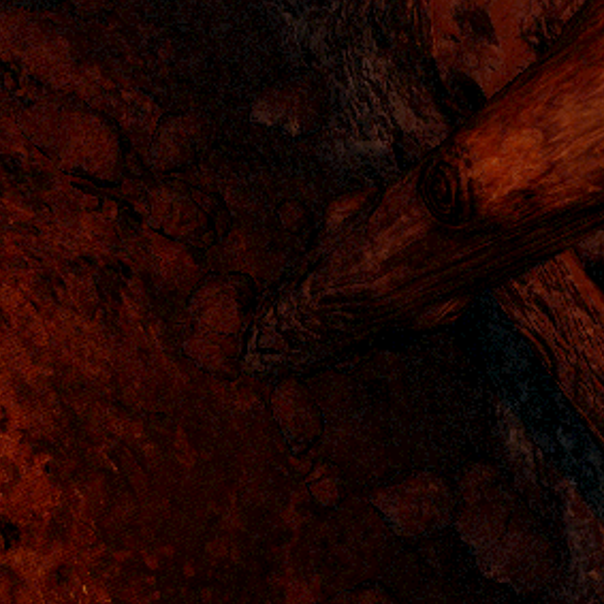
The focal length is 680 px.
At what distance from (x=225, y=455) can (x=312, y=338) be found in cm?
48

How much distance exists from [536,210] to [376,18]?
4.67 ft

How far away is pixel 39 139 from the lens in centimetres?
223

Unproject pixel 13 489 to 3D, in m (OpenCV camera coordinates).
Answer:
(-0.77, 0.50, 1.77)

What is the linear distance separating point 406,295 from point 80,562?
3.64ft

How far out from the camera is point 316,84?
2.71m

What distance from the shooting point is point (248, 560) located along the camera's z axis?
207cm

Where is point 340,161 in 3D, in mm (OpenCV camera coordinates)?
(145, -554, 2745)

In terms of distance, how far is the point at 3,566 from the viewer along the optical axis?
5.47 feet

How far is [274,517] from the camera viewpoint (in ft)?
7.10

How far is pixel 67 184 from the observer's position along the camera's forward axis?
7.40 feet

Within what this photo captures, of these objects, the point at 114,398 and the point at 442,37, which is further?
the point at 442,37

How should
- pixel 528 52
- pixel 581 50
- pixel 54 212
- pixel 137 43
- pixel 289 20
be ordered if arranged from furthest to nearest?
pixel 289 20 > pixel 137 43 > pixel 54 212 > pixel 528 52 > pixel 581 50

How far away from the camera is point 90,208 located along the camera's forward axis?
7.37ft

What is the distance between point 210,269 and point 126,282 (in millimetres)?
290

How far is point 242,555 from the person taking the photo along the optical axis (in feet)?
6.74

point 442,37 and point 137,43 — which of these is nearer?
point 442,37

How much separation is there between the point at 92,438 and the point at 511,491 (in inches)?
60.5

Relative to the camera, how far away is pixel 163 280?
2.31 metres

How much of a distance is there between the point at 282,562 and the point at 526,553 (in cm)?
93

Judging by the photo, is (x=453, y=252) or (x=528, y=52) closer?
(x=453, y=252)

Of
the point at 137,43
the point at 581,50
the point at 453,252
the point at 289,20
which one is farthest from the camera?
the point at 289,20

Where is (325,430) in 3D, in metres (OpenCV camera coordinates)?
(0.08, 0.46, 2.43)
